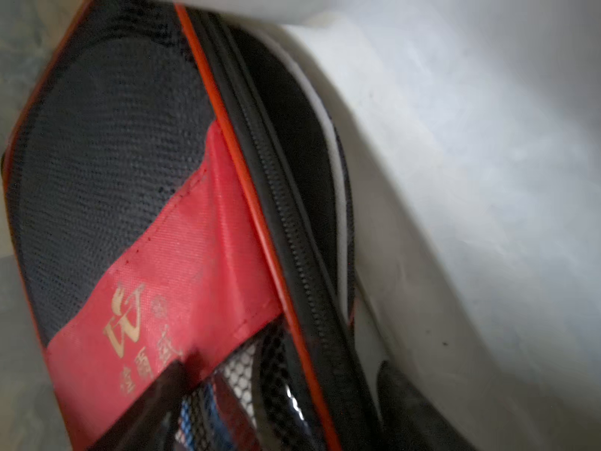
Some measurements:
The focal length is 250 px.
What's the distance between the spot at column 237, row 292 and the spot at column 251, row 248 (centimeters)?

1.2 cm.

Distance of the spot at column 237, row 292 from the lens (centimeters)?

6.8 cm.

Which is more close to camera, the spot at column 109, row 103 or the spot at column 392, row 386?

The spot at column 392, row 386.

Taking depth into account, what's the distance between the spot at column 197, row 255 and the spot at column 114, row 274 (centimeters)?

4.9 cm.

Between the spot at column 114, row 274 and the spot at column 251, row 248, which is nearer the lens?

The spot at column 251, row 248.

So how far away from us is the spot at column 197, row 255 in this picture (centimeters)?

7.6 cm.

